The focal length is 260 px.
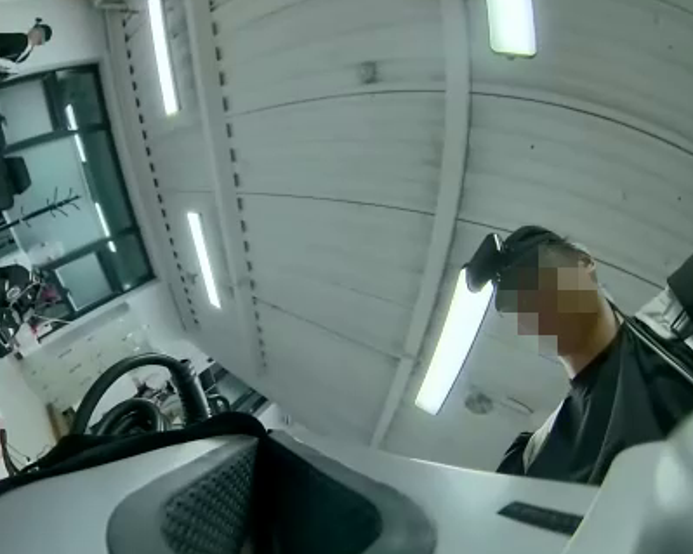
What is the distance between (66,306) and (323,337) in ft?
11.68

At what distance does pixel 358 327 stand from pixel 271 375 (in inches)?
74.69

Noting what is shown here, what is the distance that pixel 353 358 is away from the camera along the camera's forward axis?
2.66m

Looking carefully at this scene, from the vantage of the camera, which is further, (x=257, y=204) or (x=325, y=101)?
(x=257, y=204)

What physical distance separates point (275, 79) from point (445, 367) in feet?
8.13

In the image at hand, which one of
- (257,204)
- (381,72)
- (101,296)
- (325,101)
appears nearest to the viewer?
(381,72)

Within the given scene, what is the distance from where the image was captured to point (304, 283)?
8.489 ft

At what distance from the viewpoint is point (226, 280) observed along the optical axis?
114.51 inches

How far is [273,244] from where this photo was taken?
2.56 meters

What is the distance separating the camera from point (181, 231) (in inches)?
126.02

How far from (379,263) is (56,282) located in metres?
3.98

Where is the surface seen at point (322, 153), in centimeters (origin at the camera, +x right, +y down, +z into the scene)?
(-14.9, -95.1, 197.1)

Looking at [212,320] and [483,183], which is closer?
[483,183]

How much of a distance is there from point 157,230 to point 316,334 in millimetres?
2941

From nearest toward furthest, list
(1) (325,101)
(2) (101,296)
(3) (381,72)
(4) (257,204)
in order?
(3) (381,72) < (1) (325,101) < (4) (257,204) < (2) (101,296)

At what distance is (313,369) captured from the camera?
9.970ft

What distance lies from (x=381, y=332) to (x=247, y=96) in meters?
2.40

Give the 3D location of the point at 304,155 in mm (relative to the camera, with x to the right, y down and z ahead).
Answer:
(-292, -981, 2032)

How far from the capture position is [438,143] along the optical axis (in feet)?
5.34

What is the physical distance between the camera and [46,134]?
1.69 m

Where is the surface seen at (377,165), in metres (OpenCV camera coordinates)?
(0.240, -0.768, 1.842)

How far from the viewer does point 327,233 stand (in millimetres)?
2243
